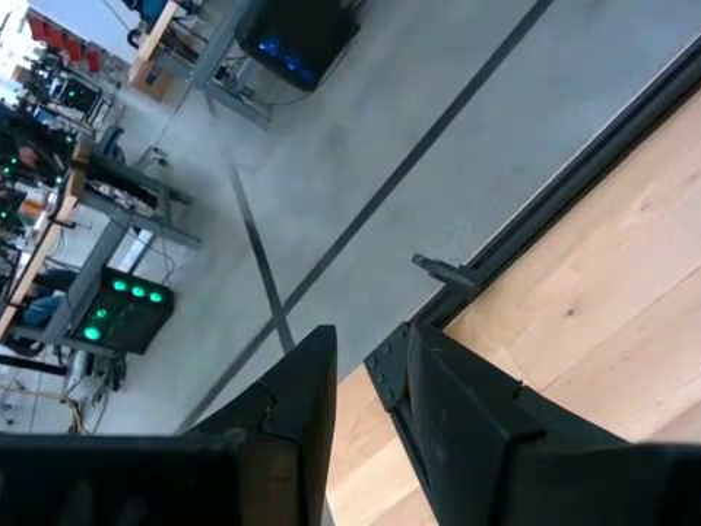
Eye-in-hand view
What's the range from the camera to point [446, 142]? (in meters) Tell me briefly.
I'd estimate 1.81 meters.
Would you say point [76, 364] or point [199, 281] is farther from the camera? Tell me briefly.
Point [76, 364] is farther.
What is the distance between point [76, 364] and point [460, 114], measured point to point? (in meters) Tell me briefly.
Approximately 3.33 meters.
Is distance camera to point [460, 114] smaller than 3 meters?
yep
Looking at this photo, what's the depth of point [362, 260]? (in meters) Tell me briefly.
Depth: 1.92 meters.
